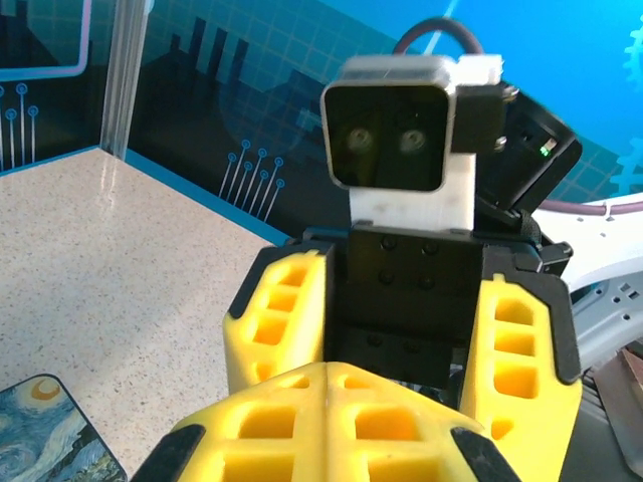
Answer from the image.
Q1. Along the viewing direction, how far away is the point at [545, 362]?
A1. 10.0 cm or so.

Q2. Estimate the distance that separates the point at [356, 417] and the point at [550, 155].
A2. Around 17.6 cm.

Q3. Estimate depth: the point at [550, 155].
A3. It's roughly 18.9 cm from the lens.

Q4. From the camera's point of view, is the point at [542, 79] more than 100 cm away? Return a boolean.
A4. false

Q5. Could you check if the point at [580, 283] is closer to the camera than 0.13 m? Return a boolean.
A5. false

